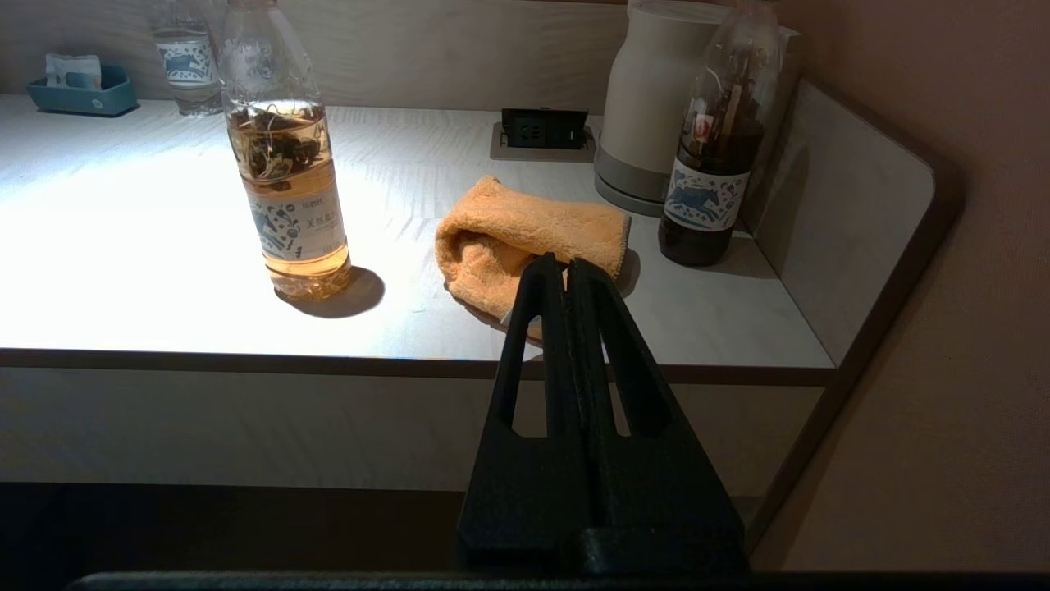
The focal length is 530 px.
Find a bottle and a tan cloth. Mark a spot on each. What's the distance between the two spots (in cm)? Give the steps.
Bottle: pixel (734, 87), depth ~ 38.4 cm
Tan cloth: pixel (504, 226), depth ~ 41.8 cm
Offset in the image plane ~ 19.5 cm
Depth offset = 41.8 - 38.4 = 3.4 cm
Total distance = sqrt(offset in the image plane**2 + depth offset**2) = sqrt(19.5**2 + 3.4**2) = 19.8 cm
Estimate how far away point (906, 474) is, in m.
0.354
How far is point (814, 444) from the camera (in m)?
0.441
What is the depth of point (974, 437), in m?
0.304
